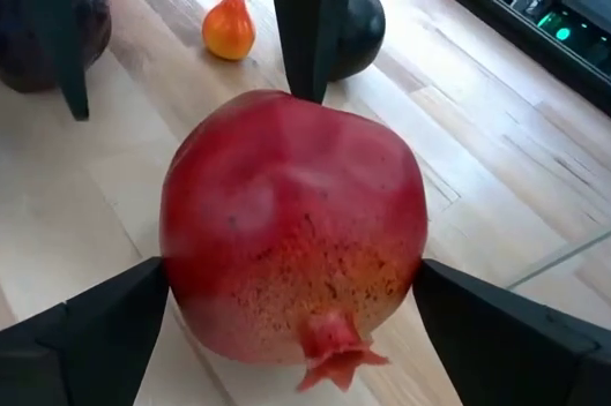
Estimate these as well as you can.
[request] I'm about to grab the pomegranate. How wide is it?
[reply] 0.066m.
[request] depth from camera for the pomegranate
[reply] 0.079m.
